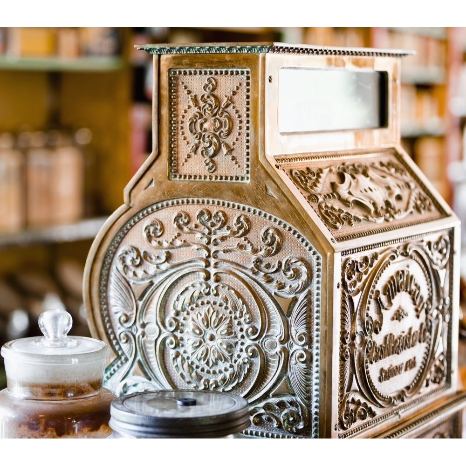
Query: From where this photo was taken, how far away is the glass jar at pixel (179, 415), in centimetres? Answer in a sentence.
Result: From where the picture was taken, the glass jar at pixel (179, 415) is about 98.2 centimetres away.
